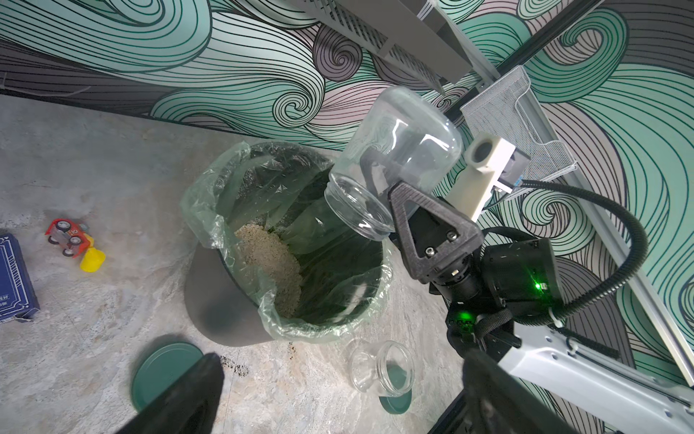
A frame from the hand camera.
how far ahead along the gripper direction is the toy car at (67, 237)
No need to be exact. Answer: 20 cm.
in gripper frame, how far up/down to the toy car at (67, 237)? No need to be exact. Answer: Down 7 cm.
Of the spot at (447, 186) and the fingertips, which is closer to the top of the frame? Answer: The spot at (447, 186).
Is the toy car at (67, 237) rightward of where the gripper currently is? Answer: No.
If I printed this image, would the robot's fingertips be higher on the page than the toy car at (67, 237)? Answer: No.
